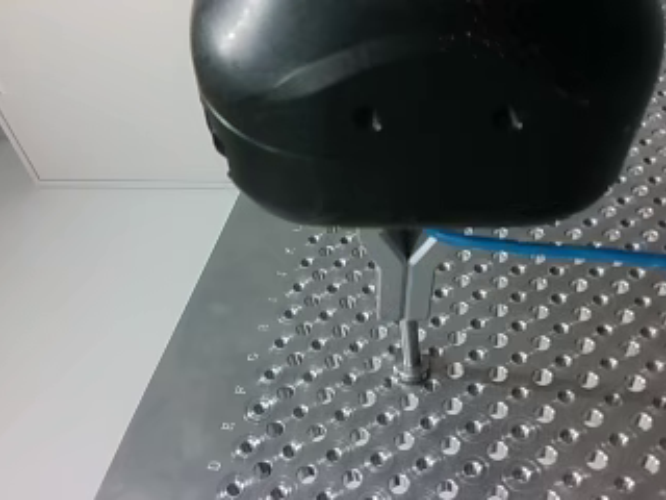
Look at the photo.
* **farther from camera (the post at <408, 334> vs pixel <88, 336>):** pixel <88, 336>
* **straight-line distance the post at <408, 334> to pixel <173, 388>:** 0.12 m
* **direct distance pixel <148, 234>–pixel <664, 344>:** 1.40 m
